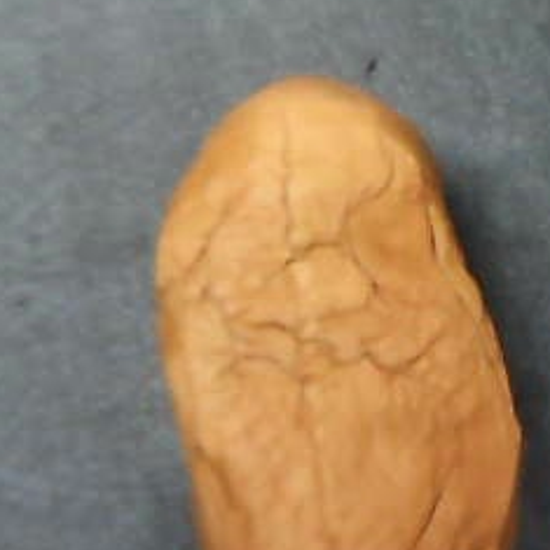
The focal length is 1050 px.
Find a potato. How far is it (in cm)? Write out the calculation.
Location: (338, 385)
Edge pixels: (176, 420), (501, 351)
Apparent size = sqrt((501 - 176)^2 + (420 - 351)^2) = 332 px
Physical size: about 4.7 cm
Distance from the camera = focal length * physical size / apparent size = 1050 * 4.7 / 332 = 14.9 cm
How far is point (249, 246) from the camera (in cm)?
15.5
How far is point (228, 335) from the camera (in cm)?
15.0
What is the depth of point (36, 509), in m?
0.18
